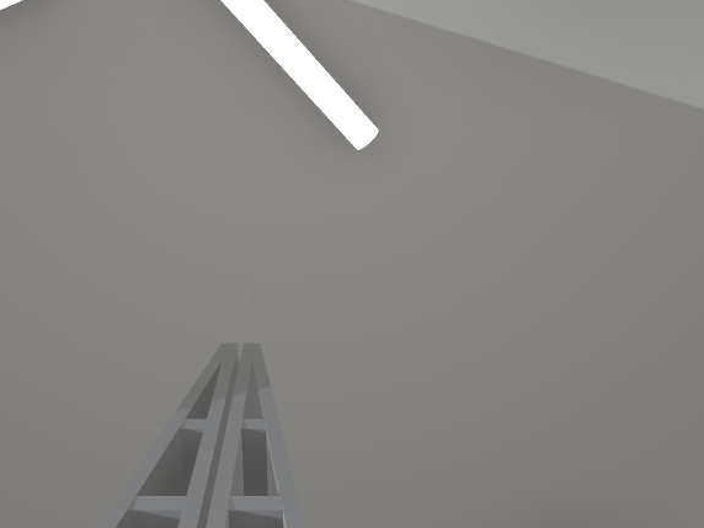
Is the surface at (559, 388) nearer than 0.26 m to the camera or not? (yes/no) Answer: Yes.
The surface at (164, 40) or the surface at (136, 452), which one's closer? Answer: surface at (164, 40)
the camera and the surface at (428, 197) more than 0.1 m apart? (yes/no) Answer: Yes.
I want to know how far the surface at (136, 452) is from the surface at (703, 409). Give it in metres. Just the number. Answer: 0.168
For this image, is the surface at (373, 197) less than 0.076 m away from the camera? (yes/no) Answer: No.
